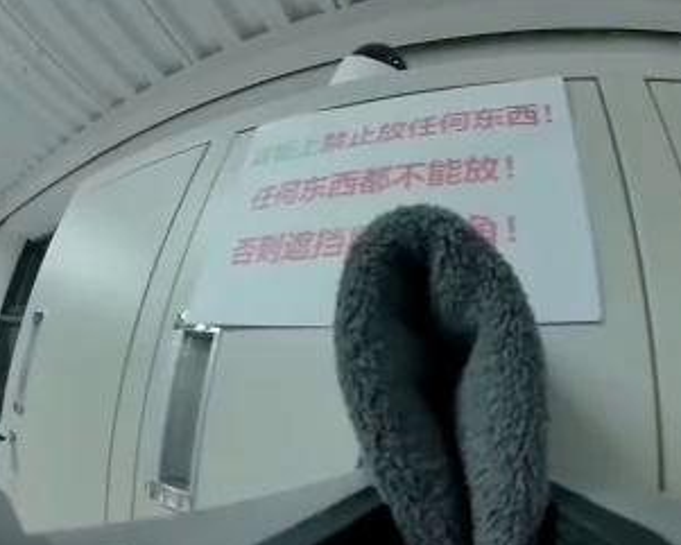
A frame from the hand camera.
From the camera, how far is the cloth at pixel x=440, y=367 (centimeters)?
7.0 cm
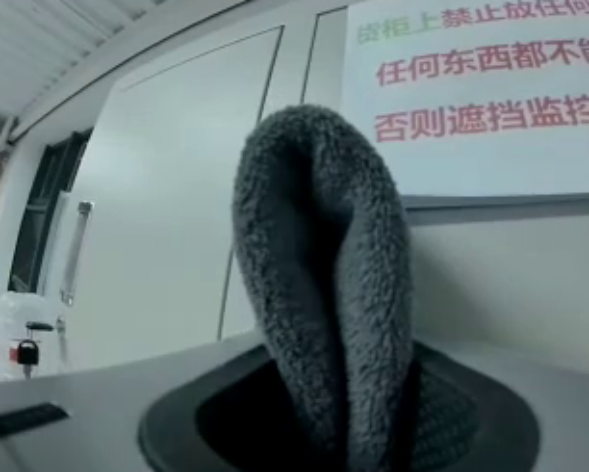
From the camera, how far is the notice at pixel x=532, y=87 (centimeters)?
9.9 cm
